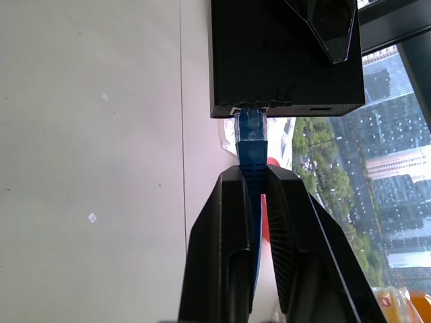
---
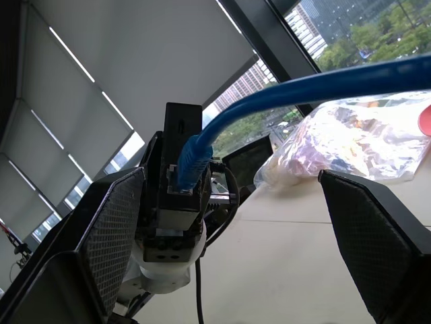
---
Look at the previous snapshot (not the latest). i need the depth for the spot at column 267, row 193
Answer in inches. 3.7
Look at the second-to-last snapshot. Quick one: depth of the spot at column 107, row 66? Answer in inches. 9.3
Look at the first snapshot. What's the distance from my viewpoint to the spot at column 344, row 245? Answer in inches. 2.5
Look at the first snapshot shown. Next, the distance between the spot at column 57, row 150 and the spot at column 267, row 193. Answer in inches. 5.7
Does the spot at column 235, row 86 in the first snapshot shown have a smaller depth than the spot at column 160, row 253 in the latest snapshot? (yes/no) yes
